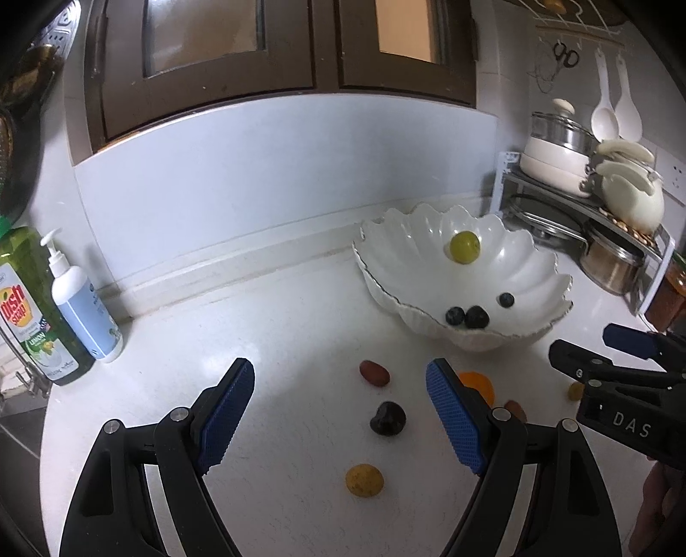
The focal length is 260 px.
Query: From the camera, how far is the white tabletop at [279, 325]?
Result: Roughly 11.8 inches.
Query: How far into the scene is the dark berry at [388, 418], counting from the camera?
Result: Roughly 7.2 inches.
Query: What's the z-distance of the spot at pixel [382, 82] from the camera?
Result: Roughly 14.0 inches.
